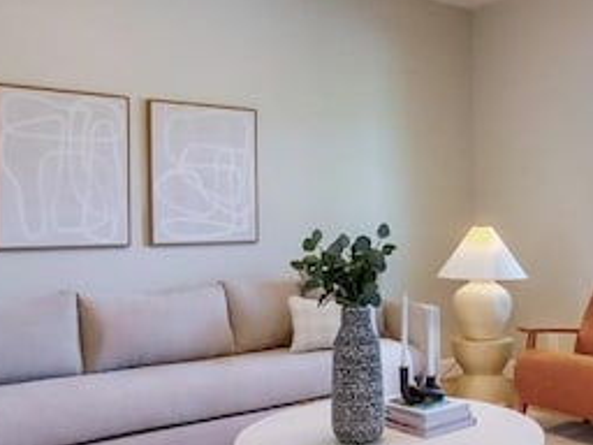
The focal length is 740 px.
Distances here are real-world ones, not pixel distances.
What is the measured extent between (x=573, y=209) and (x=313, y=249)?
2887 millimetres

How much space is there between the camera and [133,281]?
4.25m

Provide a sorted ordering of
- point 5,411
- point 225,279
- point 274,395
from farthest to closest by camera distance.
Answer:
point 225,279 → point 274,395 → point 5,411

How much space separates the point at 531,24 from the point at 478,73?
59 centimetres

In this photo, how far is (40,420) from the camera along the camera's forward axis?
3138 mm

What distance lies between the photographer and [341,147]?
16.1 ft

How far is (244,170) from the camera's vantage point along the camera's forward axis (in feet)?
14.9

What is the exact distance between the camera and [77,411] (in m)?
3.21

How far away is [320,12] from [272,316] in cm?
200

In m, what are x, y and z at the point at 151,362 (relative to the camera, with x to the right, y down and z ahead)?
(-0.67, 0.68, 3.83)

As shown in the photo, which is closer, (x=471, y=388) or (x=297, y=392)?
(x=297, y=392)

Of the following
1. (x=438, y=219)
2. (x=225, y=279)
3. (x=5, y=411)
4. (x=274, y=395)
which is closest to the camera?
(x=5, y=411)

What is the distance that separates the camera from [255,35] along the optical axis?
4.62m

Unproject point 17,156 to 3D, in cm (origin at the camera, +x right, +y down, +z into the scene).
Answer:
(-130, -32, 394)

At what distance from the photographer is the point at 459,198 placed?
5.41 metres

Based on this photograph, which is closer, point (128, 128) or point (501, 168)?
point (128, 128)

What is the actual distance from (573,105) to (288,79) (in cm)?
188

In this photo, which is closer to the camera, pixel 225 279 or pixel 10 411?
pixel 10 411

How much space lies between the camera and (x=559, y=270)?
4788mm

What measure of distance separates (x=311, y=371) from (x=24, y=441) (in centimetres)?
129

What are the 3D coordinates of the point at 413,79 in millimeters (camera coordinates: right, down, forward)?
(851, -1017, 5210)

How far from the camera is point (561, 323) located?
15.6ft

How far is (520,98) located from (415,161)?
0.87 meters
